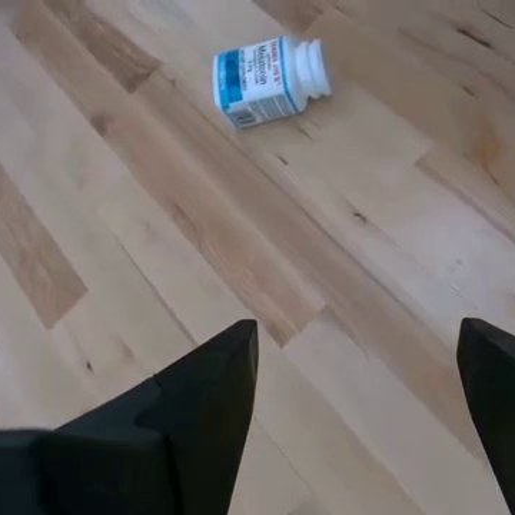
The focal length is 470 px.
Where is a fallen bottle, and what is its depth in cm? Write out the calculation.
Pixel: (266, 79)
Endpoints: (213, 95), (325, 65)
Size in the image = √((325 - 213)² + (95 - 65)²) = 116 px
Actual size ≈ 8.4 cm
Depth = focal length × actual size / size in the image = 470 × 8.4 / 116 = 34.0 cm
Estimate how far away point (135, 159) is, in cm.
39.2
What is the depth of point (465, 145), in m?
0.321
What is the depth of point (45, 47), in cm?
45.6
